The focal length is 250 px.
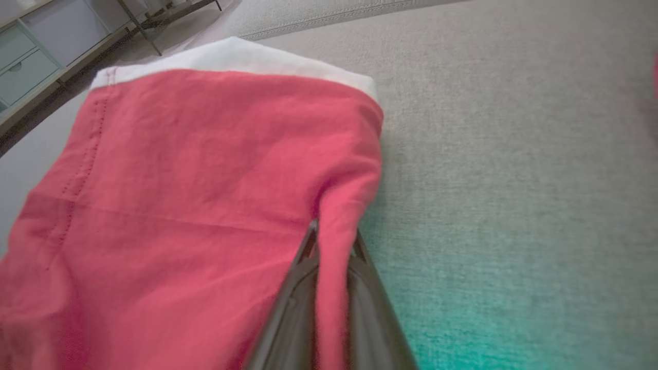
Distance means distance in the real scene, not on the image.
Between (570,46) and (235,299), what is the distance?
23.8 cm

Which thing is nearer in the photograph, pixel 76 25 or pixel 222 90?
pixel 222 90

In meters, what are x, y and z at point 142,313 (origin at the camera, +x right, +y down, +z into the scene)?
(-0.072, 0.042, 0.096)

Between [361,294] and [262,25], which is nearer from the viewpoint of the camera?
[361,294]

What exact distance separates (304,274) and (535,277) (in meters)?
0.083

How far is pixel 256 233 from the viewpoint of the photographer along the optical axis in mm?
103

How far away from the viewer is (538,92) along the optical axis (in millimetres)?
134

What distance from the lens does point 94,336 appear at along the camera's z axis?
0.098 m

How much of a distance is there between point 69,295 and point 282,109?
0.117 m

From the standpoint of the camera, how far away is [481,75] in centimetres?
15.3

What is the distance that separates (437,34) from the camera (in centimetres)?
19.7

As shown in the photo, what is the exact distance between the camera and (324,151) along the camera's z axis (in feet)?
0.325

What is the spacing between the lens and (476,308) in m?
0.089

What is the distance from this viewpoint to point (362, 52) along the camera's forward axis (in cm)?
20.8

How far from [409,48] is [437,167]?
0.413ft

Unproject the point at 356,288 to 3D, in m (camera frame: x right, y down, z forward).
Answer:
(0.007, 0.023, 0.069)

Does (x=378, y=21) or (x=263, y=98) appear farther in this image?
(x=378, y=21)

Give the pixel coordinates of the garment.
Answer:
(180,205)
